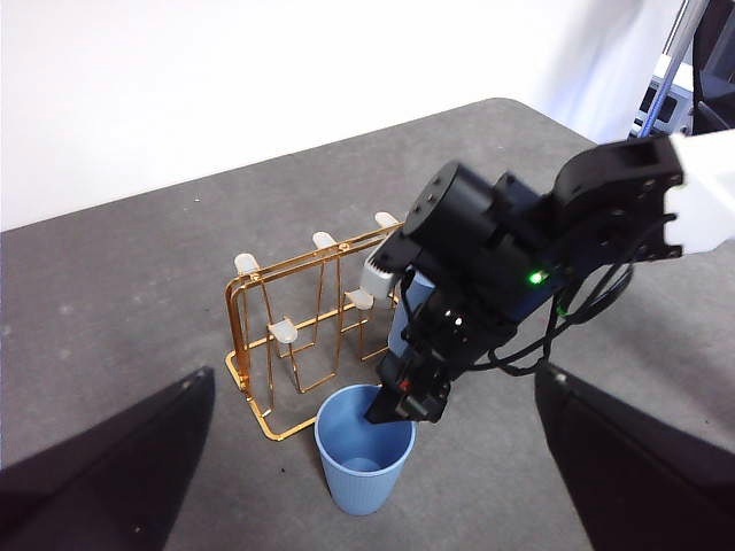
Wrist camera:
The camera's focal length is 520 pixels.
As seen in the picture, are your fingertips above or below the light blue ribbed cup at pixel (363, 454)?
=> above
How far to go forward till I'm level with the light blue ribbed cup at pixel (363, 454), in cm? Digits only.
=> 29.1
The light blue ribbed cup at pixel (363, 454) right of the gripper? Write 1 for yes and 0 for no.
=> 0
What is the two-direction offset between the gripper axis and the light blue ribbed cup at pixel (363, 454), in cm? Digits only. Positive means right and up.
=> (-1.2, -26.1)
